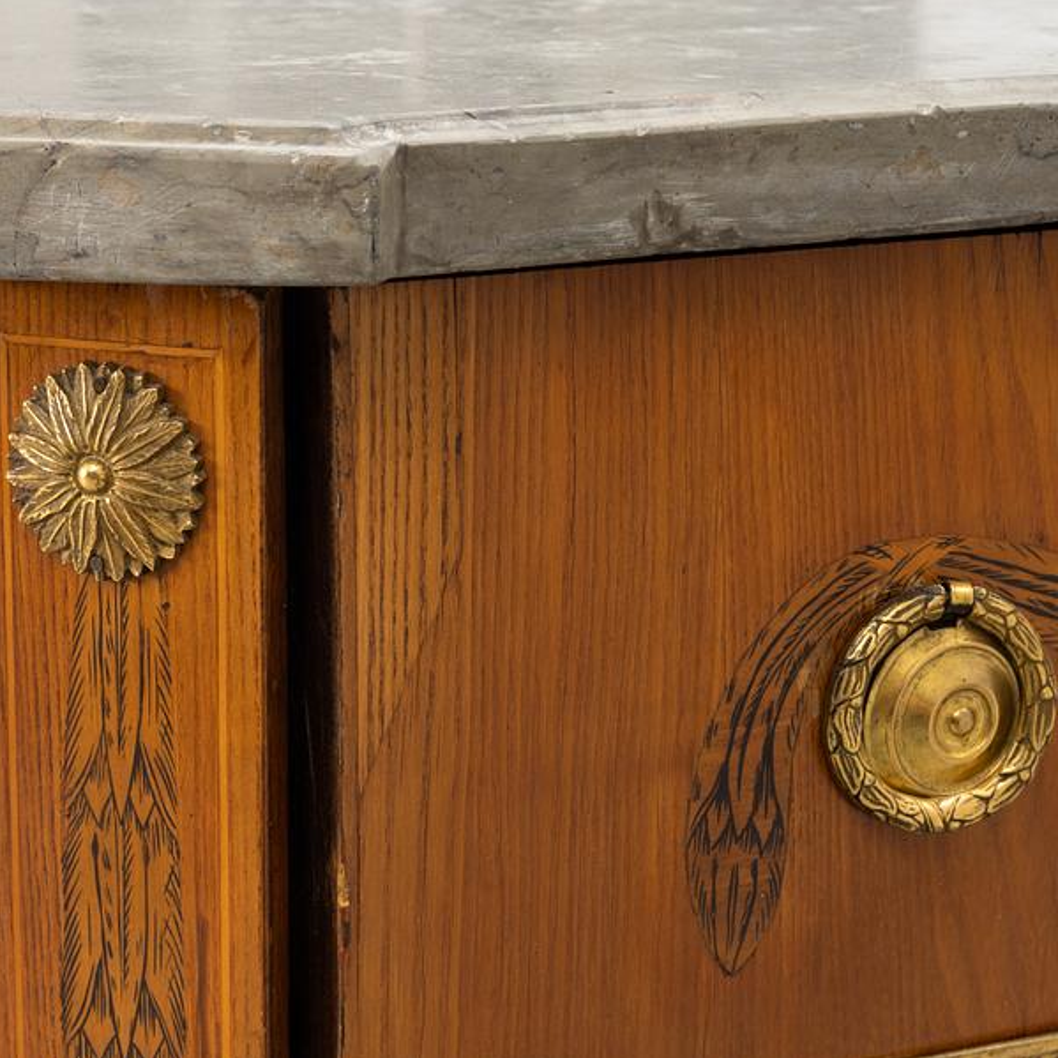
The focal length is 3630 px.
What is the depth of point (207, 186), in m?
0.68
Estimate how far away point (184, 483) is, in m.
0.73
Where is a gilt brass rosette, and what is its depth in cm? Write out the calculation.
Pixel: (105, 470)
Edges: (66, 368), (143, 571)
Apparent size = √((143 − 66)² + (571 − 368)²) = 217 px
True size ≈ 4.4 cm
Depth = focal length × true size / apparent size = 3630 × 4.4 / 217 = 73.6 cm
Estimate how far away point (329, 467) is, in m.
0.74
